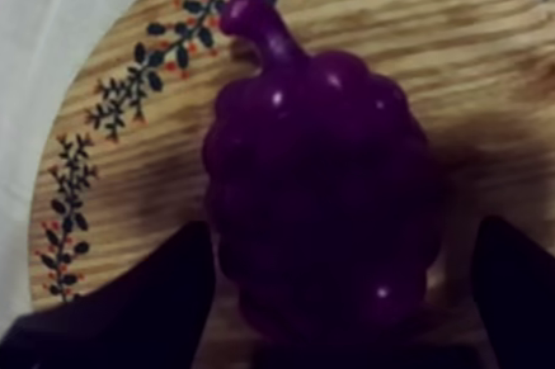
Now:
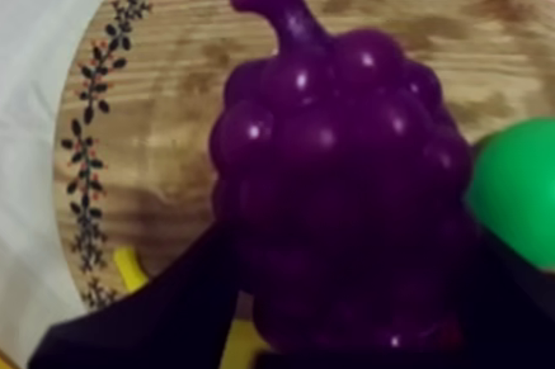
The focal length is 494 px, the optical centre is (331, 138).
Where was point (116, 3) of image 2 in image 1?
[54, 171]
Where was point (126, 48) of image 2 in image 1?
[83, 230]
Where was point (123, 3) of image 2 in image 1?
[63, 170]
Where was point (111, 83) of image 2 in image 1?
[79, 273]
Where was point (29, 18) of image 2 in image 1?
out of view
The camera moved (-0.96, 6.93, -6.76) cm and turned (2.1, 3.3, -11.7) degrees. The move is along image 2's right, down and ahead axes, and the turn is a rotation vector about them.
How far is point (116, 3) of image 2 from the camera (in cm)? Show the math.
In image 1: (54, 171)
Lens distortion: too large to triangulate
Estimated depth ≈ 24.2 cm
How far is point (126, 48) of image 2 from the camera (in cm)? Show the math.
In image 1: (83, 230)
Lens distortion: too large to triangulate
Estimated depth ≈ 24.2 cm
